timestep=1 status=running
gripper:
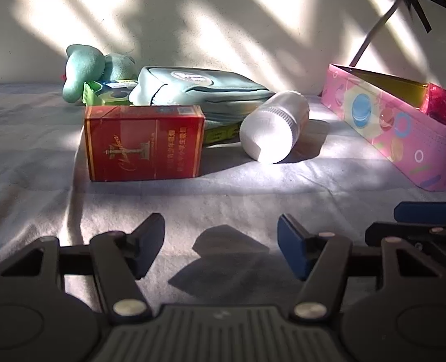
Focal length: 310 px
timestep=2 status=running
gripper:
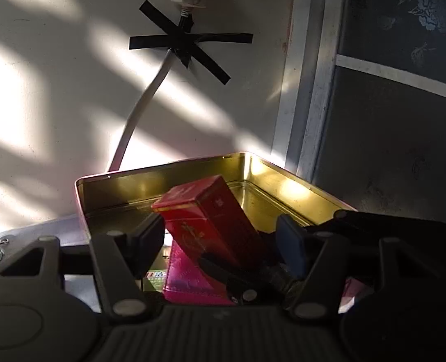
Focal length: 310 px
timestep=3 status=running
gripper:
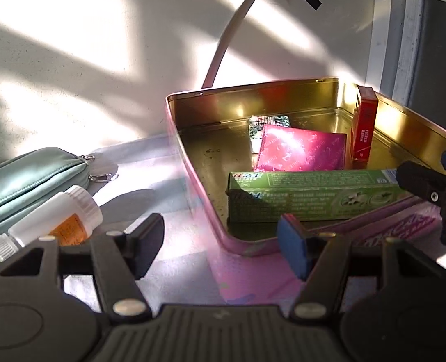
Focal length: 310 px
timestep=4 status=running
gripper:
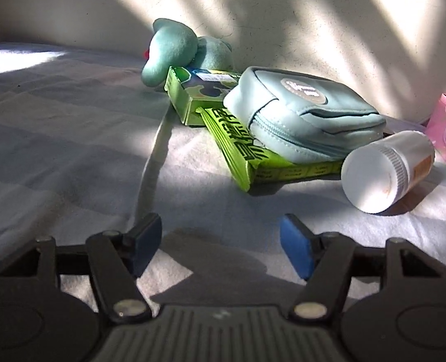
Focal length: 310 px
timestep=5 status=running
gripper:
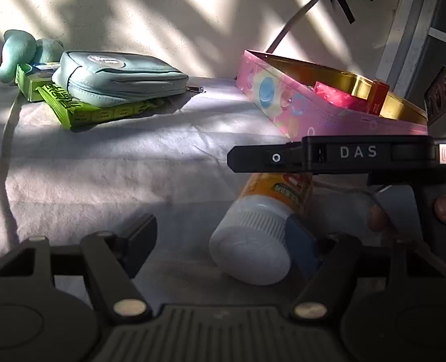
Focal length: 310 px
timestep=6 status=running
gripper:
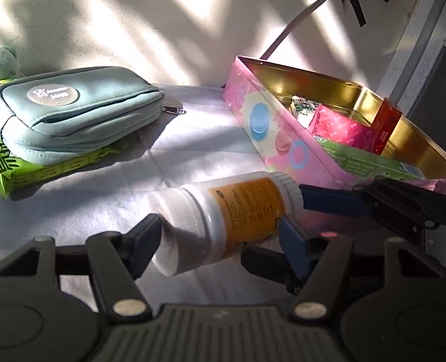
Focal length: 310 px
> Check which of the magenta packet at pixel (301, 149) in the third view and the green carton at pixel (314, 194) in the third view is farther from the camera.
the magenta packet
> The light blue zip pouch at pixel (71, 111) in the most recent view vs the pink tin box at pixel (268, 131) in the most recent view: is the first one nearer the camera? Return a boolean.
true
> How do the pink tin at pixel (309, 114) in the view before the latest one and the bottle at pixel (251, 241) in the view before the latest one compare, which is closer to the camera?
the bottle
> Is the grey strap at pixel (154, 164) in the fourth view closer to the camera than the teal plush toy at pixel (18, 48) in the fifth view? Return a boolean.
true
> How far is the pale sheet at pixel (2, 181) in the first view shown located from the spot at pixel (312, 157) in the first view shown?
29.2cm
